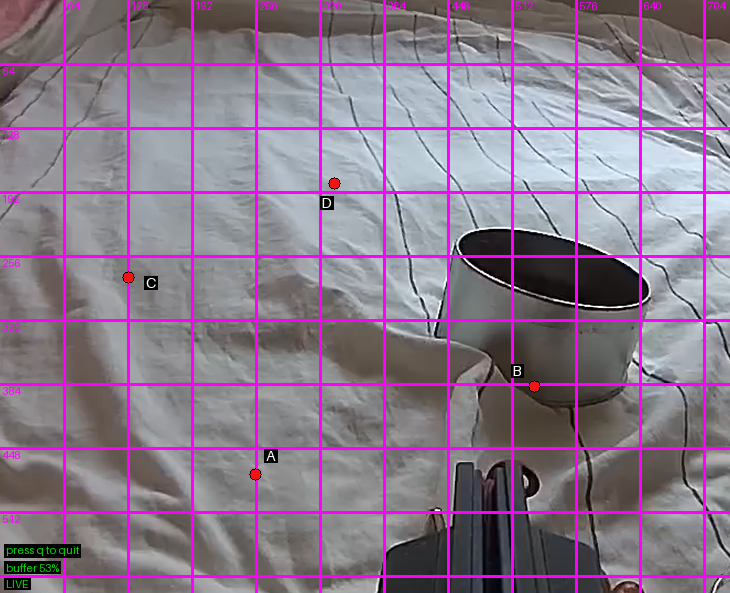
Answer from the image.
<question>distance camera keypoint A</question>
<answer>22.9cm.</answer>
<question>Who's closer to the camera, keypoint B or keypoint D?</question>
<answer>Keypoint B, it seems.</answer>
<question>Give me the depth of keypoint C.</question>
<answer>About 30.8cm from the camera.</answer>
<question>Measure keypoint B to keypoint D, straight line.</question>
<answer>~20.9cm</answer>
